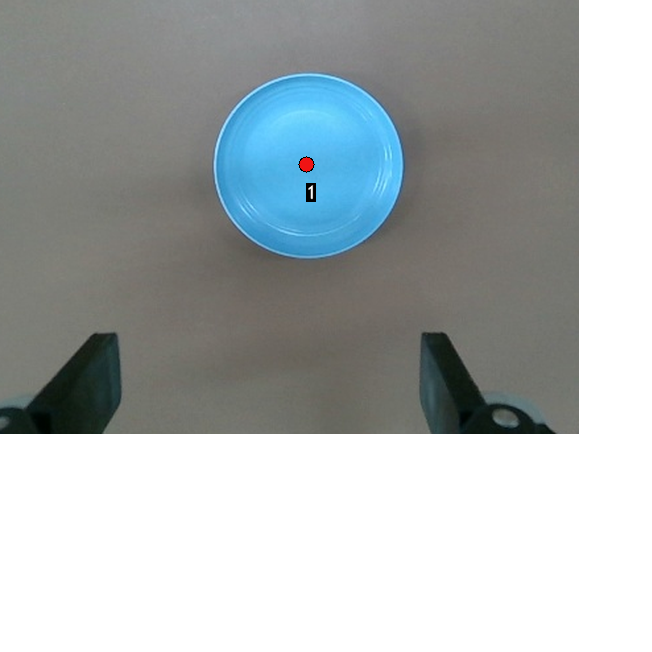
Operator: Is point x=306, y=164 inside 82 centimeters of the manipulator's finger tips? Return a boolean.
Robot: True
